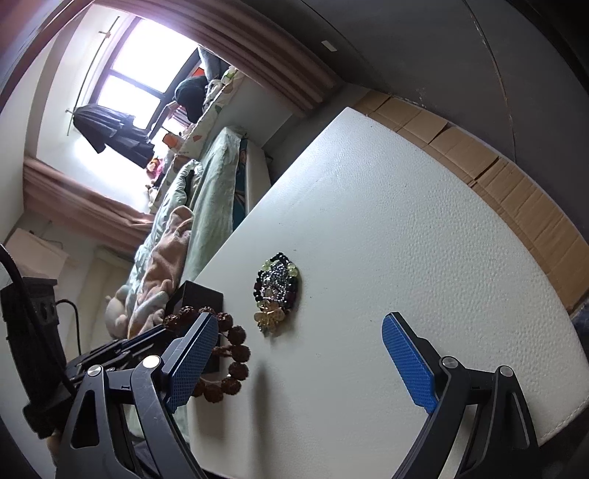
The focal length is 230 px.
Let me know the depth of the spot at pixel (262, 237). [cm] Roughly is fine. 28 centimeters
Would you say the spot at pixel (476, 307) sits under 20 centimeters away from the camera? yes
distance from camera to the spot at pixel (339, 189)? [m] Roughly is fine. 0.20 meters
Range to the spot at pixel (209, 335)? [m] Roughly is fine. 0.10 meters
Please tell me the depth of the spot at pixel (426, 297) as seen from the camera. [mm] 106 millimeters
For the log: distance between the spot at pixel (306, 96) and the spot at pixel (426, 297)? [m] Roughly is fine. 1.59 meters
